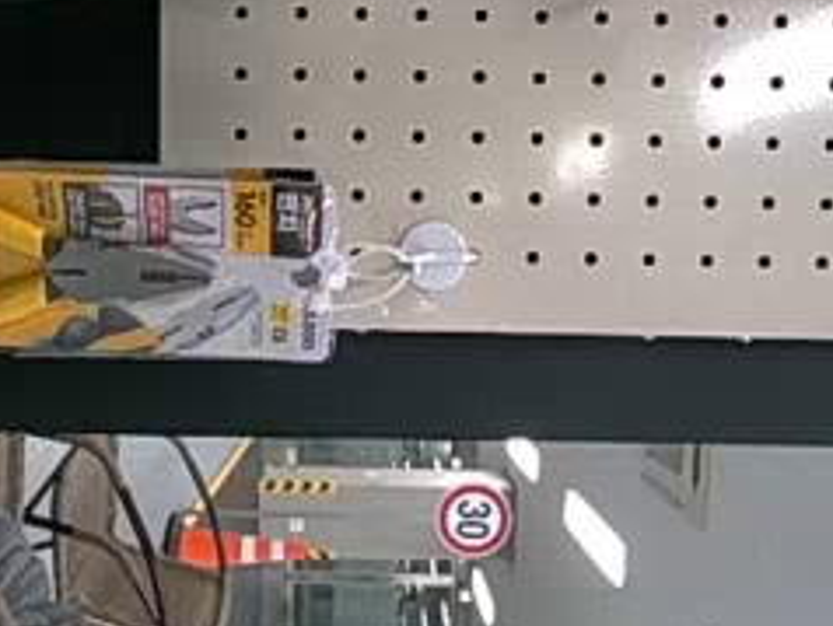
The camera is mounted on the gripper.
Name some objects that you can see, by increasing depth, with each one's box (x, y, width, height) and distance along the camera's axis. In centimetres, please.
yellow-handled pliers: [49, 287, 213, 66]; 30.1 cm
white pegboard hook: [322, 220, 161, 91]; 37.4 cm
round speed limit sign: [434, 486, 80, 74]; 469.8 cm

